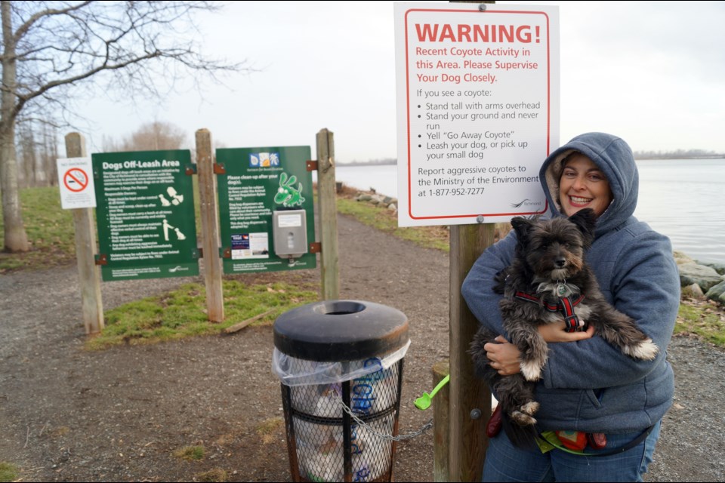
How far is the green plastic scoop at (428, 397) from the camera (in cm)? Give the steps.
Endpoints: (414, 406), (450, 378)
Actual span ≈ 26.6 cm
Apparent span = √((450 − 414)² + (406 − 378)²) = 46 px
Focal length ≈ 500 px
Depth = focal length × actual span ÷ apparent span = 500 × 26.6 ÷ 46 = 289.1 cm
